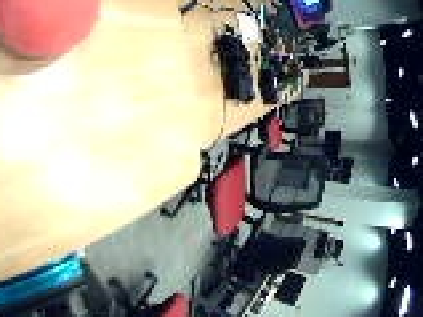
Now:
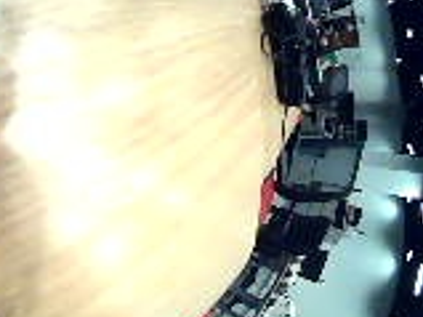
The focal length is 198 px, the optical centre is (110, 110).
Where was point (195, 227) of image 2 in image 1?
[156, 104]
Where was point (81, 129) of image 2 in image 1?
[124, 50]
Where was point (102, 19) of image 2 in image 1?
[131, 27]
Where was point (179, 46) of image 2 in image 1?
[151, 39]
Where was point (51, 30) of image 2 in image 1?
[120, 27]
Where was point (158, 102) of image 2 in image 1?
[143, 51]
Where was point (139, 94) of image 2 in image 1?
[138, 47]
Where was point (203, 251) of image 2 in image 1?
[161, 123]
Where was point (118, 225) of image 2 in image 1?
[129, 80]
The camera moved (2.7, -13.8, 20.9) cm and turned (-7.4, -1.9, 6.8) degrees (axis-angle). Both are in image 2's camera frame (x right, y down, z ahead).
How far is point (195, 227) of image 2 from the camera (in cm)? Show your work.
Same point in image 1: (156, 104)
Lens distortion: too large to triangulate
Depth by eye ≈ 11.2 cm
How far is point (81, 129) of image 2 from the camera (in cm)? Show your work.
Same point in image 1: (124, 50)
Lens distortion: small
Without the rotation = (124, 50) rotated by (7.4, 1.9, -6.8) degrees = (122, 19)
Shift in y = 19 − 129 = -110 px
Pixels from centre = 19 − 110 = -91 px
Depth = (focal length × move down − pixels from centre × move ahead) / shift = (198 × (-13.8) − (-91) × 20.9) / (-110) = (-2732.4 − (-1901.9)) / (-110) = -830.5 / (-110) = 7.5 cm
